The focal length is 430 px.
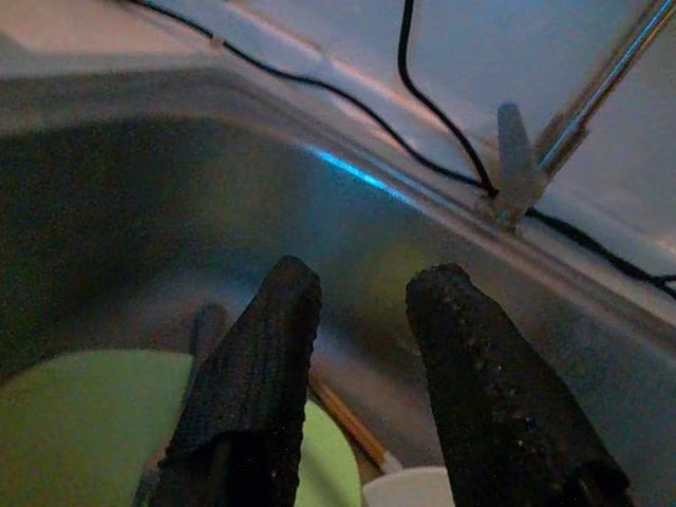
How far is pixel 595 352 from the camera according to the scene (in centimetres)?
31.1

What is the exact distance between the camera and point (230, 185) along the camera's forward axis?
319mm

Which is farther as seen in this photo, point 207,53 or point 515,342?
point 207,53

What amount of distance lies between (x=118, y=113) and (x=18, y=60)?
0.06 meters

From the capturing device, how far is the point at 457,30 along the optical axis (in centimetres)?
34.2

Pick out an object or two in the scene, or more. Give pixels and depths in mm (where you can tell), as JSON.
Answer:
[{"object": "tap", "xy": [517, 158], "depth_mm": 293}, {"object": "black cable", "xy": [420, 95]}]

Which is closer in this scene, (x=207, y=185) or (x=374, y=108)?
(x=207, y=185)

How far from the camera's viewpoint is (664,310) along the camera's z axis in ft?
1.14

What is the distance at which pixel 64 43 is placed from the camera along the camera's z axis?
29.0 cm

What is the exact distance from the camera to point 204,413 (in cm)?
6.1

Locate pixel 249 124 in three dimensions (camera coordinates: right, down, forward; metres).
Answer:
(-0.065, -0.092, 0.315)

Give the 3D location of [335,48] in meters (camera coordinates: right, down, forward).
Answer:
(-0.002, -0.183, 0.389)

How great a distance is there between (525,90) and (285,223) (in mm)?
222

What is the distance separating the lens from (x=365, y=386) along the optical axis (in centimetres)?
37.2

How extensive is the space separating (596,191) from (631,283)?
0.08 m

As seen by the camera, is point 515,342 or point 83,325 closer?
point 515,342

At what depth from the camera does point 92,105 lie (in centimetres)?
24.5

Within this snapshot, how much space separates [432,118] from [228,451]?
36.2 cm
